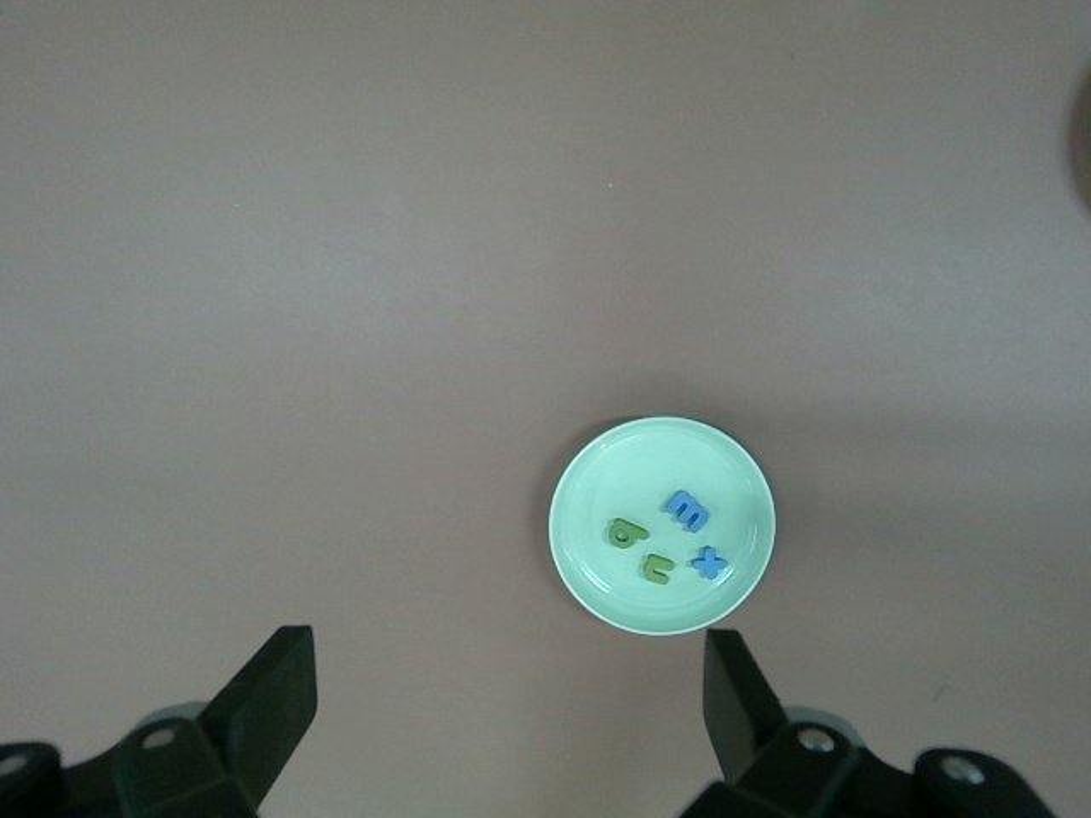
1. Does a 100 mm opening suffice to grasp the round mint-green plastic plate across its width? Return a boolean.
false
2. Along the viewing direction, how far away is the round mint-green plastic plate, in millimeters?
601 mm
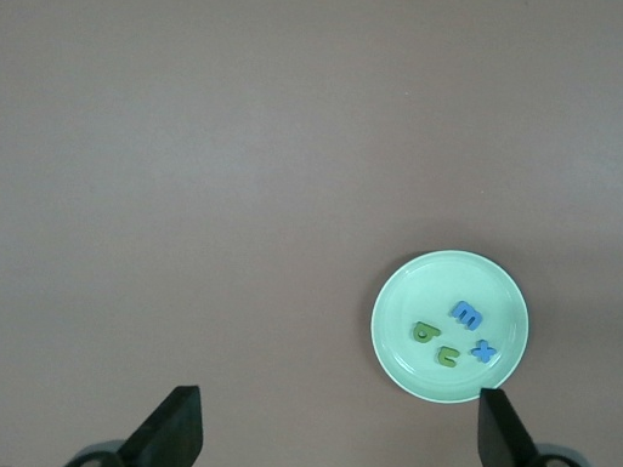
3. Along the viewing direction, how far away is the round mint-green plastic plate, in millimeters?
618 mm
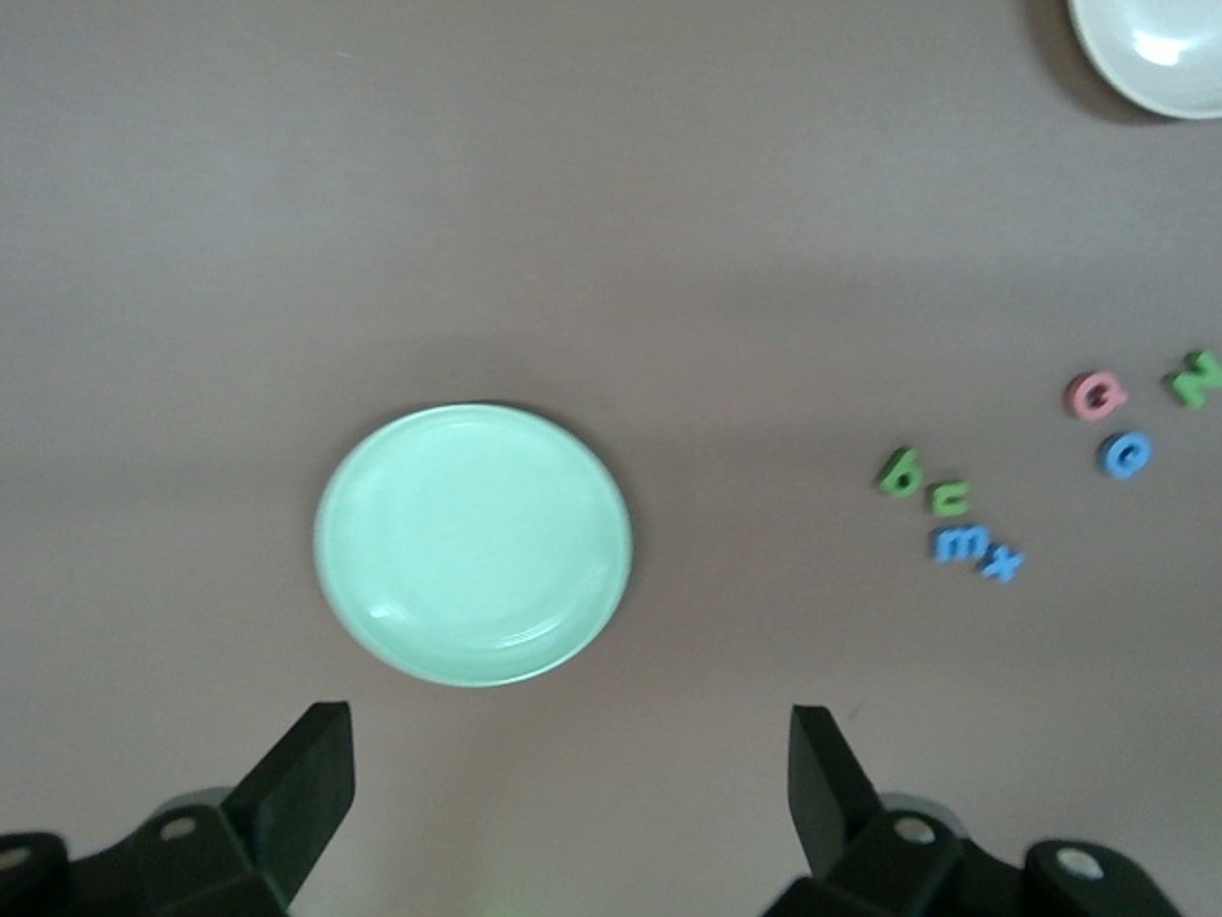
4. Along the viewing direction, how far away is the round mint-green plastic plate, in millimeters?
502 mm
